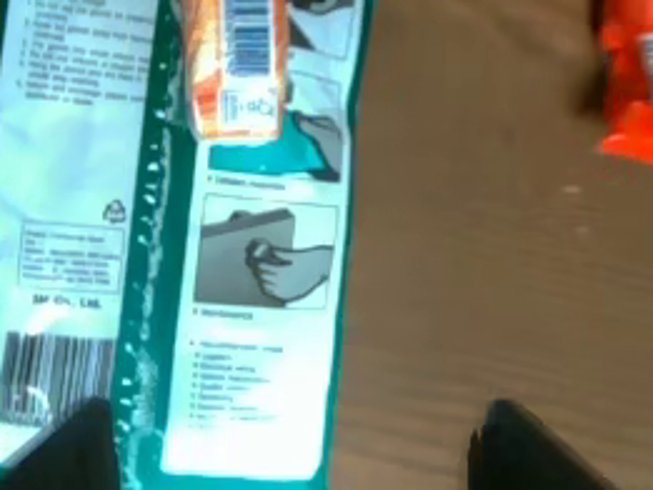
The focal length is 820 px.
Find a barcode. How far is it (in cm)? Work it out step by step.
Pixel: (58, 366)
Opposite edges: (0, 378), (105, 385)
Apparent size = √((105 − 0)² + (385 − 378)²) = 105 px
Physical size ≈ 3.4 cm
Distance = focal length × physical size ÷ apparent size = 820 × 3.4 ÷ 105 = 26.6 cm
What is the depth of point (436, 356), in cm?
32.6
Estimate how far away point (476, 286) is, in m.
0.33
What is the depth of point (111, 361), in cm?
27.8
